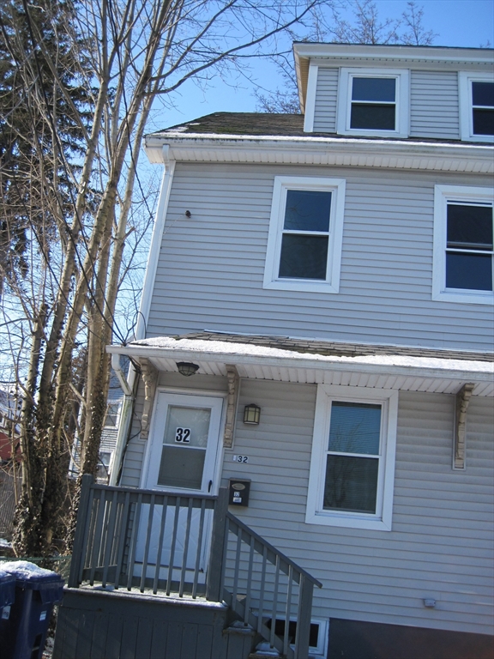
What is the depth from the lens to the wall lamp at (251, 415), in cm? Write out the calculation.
Edges: (251, 403), (251, 425)
Physical size parallel to the image plane ≈ 23.8 cm
Apparent size = 425 - 403 = 22 px
Focal length ≈ 610 px
Distance from the camera = focal length * physical size / apparent size = 610 * 23.8 / 22 = 659.9 cm
